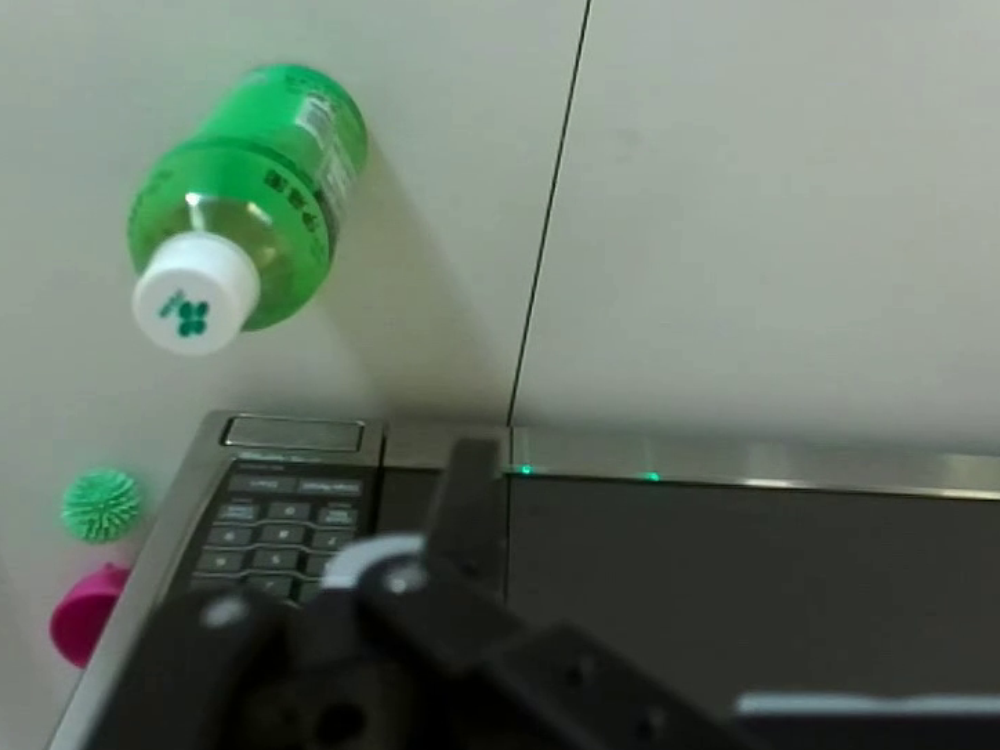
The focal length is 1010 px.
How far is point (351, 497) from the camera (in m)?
0.450
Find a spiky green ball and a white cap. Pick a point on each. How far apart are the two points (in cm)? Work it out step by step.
Spiky green ball: at (101, 504), depth: about 52.5 cm
White cap: at (192, 301), depth: about 28.6 cm
Difference in the image plane: about 16.6 cm
Depth difference = 52.5 - 28.6 = 23.9 cm
Total distance = sqrt(difference in the image plane^2 + depth difference^2) = sqrt(16.6^2 + 23.9^2) = 29.1 cm
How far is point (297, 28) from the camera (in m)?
0.449
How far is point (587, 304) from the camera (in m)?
0.523
